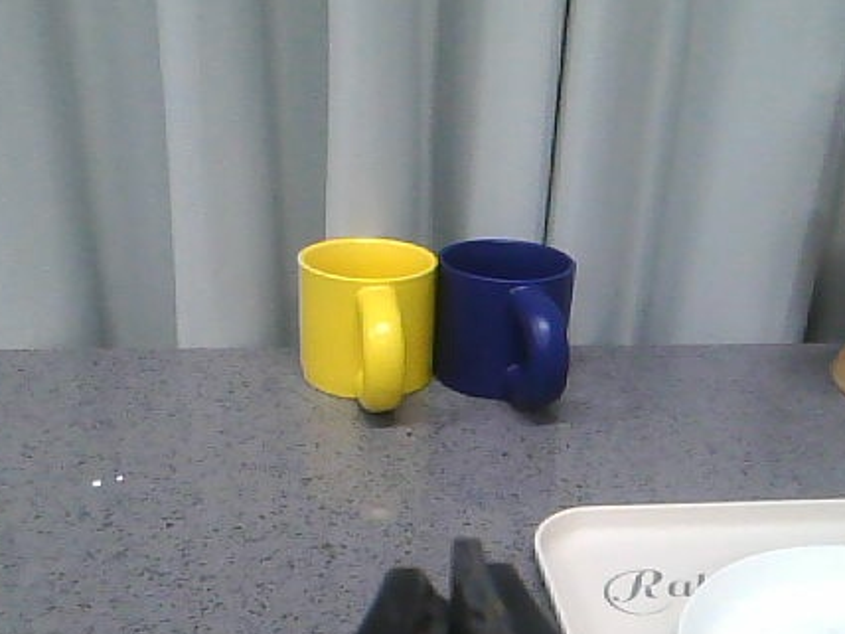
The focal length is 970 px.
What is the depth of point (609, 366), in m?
0.676
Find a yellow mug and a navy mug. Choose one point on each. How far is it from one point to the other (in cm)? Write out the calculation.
Yellow mug: pixel (368, 287), depth ≈ 57.5 cm
Navy mug: pixel (504, 291), depth ≈ 58.0 cm
Offset across the image ≈ 8.1 cm
Depth offset = 58.0 - 57.5 = 0.5 cm
Distance = √(offset across the image² + depth offset²) = √(8.1² + 0.5²) = 8.1 cm
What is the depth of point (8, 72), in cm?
59.5
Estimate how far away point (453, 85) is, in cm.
63.7
